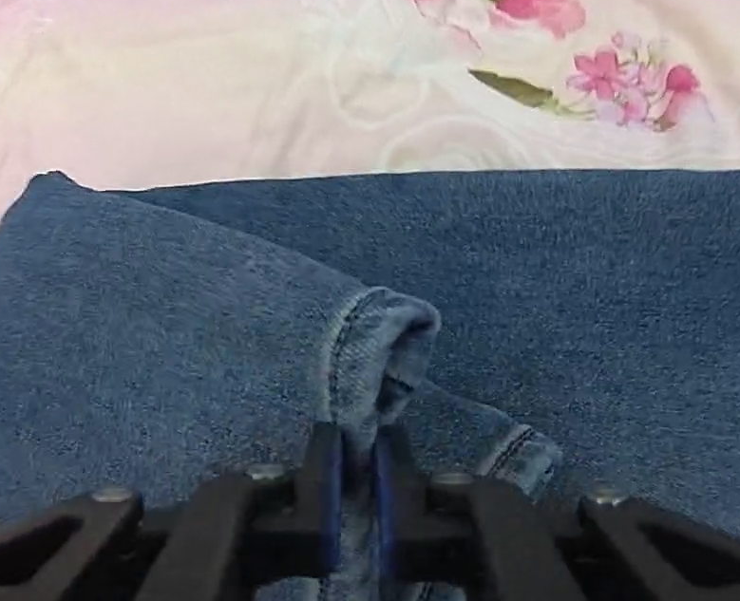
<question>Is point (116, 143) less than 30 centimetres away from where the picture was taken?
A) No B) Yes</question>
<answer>A</answer>
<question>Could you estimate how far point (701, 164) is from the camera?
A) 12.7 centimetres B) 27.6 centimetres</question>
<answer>B</answer>
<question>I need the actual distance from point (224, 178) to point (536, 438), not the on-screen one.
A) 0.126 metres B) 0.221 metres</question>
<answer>B</answer>
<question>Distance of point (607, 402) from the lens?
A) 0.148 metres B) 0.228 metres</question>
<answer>B</answer>
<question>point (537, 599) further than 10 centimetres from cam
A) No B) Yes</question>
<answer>A</answer>
